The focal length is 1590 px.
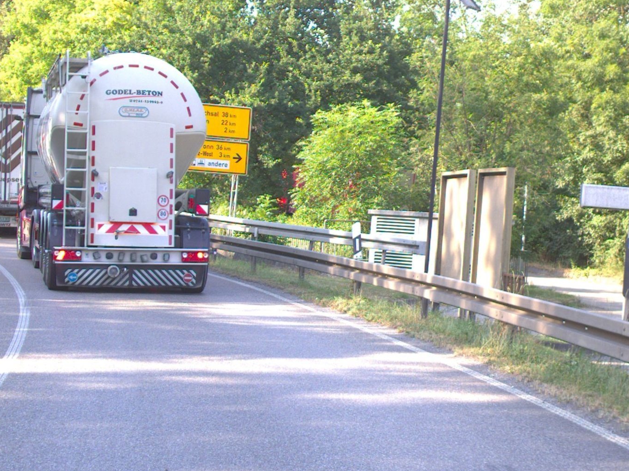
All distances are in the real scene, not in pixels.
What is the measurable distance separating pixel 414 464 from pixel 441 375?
4.76 meters

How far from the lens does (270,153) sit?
57485mm

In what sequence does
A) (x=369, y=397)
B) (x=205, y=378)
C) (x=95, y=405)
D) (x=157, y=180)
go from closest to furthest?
(x=95, y=405) < (x=369, y=397) < (x=205, y=378) < (x=157, y=180)

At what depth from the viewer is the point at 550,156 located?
37.5 m

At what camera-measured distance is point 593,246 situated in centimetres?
5657

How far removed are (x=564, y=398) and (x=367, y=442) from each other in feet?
9.52

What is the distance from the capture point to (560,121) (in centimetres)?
3893

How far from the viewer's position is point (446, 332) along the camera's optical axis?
1828 centimetres

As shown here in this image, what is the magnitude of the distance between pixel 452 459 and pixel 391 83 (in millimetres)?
46220

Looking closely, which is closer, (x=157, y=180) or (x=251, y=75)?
(x=157, y=180)

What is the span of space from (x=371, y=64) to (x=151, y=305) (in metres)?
33.4

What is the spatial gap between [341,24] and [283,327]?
39.3 metres

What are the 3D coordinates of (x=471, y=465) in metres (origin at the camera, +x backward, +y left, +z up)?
(-9.16, -0.90, -1.32)

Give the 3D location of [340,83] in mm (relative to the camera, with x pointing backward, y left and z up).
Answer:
(-54228, -897, 5166)

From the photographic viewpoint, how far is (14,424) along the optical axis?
10.4 metres

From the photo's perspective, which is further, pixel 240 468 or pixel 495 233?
pixel 495 233

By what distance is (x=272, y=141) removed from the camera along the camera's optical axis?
5605 cm

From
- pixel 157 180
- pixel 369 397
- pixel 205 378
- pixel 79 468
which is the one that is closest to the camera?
pixel 79 468

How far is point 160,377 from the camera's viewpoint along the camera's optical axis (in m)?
13.3

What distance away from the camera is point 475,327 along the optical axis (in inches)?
690

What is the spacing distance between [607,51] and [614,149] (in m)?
7.58

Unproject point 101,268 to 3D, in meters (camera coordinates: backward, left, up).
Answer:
(-24.33, 3.26, -0.51)

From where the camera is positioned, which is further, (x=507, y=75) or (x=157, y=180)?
(x=507, y=75)
